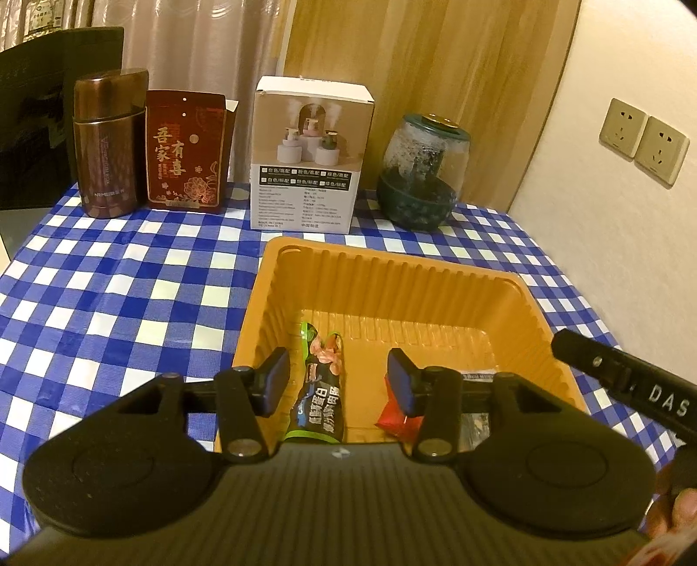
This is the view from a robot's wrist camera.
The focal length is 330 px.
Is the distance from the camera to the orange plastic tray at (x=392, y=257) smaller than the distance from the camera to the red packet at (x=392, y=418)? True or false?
False
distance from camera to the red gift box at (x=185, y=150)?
Roughly 0.359 metres
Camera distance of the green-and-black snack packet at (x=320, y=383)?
Roughly 0.234 metres
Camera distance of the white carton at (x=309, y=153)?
Roughly 0.361 metres
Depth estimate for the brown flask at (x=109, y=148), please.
Roughly 0.313 metres
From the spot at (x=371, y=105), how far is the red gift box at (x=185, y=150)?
Roughly 0.236 metres
